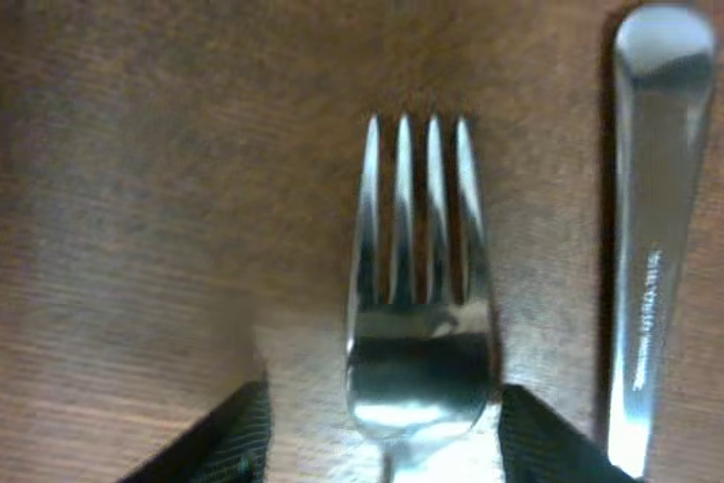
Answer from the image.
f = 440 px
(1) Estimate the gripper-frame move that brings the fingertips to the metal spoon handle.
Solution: 5.5 centimeters right / 7.2 centimeters up / 2.1 centimeters forward
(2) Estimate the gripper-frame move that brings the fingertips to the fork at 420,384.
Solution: 0.8 centimeters right / 1.0 centimeters up / 0.4 centimeters back
